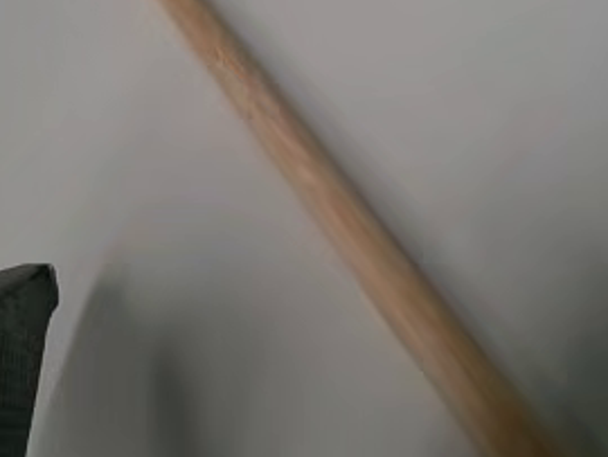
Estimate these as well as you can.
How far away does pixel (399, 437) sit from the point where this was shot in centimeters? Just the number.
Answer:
10.5
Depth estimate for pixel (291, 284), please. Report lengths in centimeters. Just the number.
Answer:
11.5
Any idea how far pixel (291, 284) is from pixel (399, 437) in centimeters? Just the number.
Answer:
2.4
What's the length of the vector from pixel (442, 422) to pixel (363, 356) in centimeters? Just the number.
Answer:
1.2
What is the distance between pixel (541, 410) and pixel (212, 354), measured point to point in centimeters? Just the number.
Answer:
4.0
